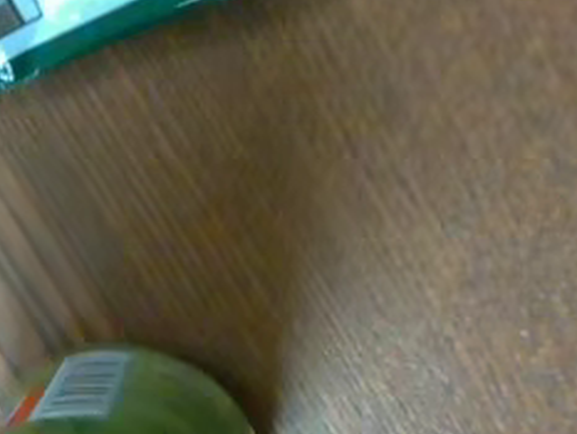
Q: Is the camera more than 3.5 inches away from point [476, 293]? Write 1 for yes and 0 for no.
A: 1
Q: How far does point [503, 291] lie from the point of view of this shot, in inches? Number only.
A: 7.2
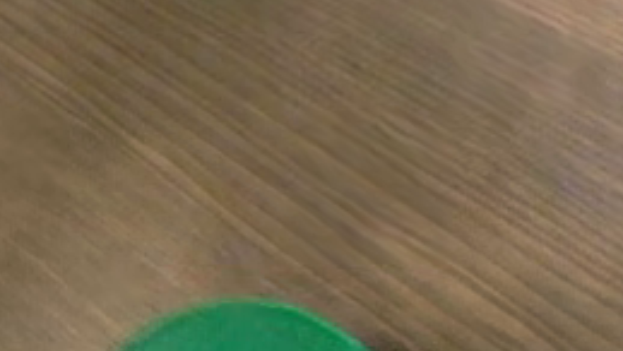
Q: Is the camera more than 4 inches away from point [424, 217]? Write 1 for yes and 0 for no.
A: 1
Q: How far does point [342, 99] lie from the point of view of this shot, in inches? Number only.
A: 9.6
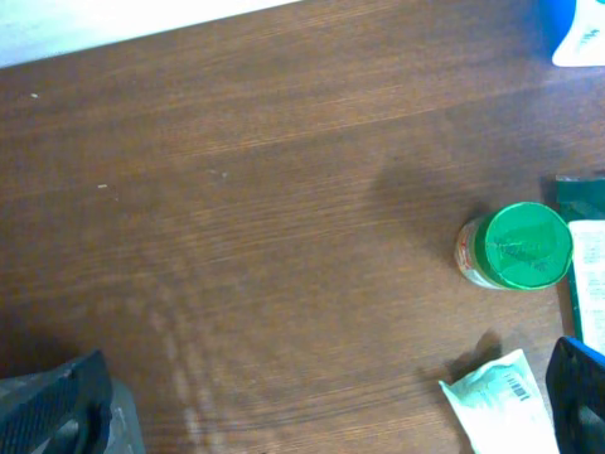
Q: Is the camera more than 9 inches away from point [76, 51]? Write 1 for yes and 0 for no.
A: 1
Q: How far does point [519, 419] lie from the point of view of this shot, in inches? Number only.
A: 13.0
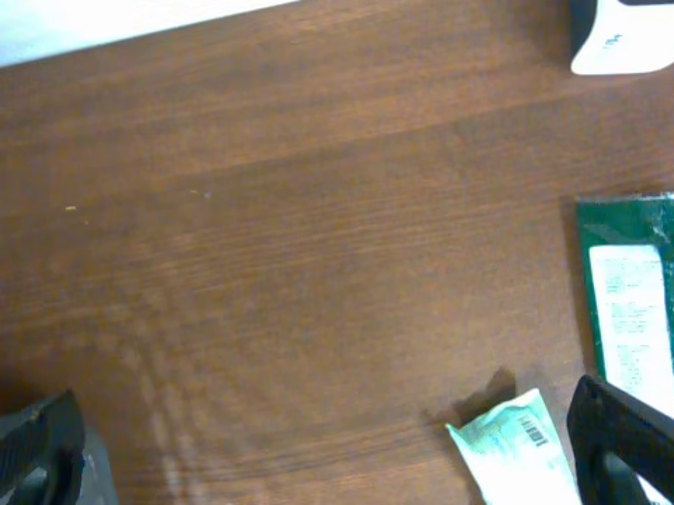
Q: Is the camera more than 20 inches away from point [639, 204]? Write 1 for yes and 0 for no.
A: 0
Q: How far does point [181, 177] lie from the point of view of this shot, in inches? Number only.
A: 16.0
